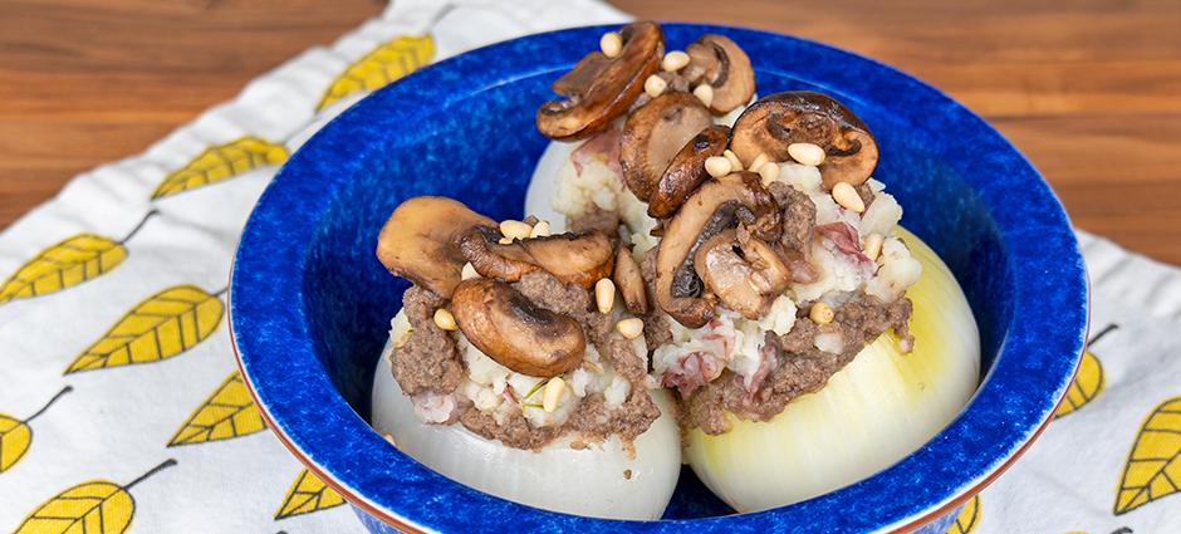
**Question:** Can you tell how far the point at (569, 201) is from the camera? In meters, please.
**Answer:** About 0.593 metres.

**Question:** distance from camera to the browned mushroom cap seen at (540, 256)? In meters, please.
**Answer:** About 0.536 metres.

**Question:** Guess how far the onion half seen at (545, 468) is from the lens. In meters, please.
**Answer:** About 0.549 metres.

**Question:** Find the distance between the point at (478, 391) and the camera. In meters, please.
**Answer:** About 0.543 metres.

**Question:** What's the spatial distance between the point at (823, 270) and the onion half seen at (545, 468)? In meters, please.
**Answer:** About 0.092 metres.

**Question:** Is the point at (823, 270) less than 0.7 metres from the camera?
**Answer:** Yes.

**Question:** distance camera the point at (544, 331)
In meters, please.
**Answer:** About 0.522 metres.

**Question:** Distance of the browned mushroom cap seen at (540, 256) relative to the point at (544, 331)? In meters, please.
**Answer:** About 0.024 metres.

